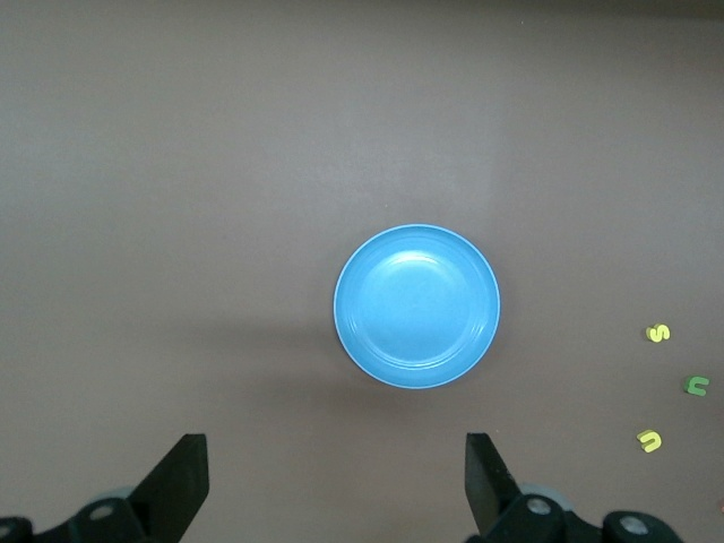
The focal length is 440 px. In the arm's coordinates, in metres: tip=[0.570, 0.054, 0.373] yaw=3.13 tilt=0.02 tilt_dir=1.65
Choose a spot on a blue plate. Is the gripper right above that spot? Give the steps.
Blue plate: at (415, 306)
Going straight down, the gripper lands at: (357, 296)
Error right in the image ≈ 0.071 m
Error up in the image ≈ -0.013 m
Image right, in the arm's axes = (cos(yaw), sin(yaw)) = (cos(3.13), sin(3.13)) = (-1.000, 0.012)
Image up, in the arm's axes = (-sin(yaw), cos(yaw)) = (-0.012, -1.000)
Move = error right × image right + error up × image up = 0.071 × (-1.000, 0.012) + (-0.013) × (-0.012, -1.000) = (-0.071, 0.014) m
Goal = tip + move = (0.570, 0.054) + (-0.071, 0.014) = (0.499, 0.068) m
Distance to move = √((-0.071)² + 0.014²) = 0.072 m
Lined up (within 0.02 m)? 0.072 ≥ 0.02, so no
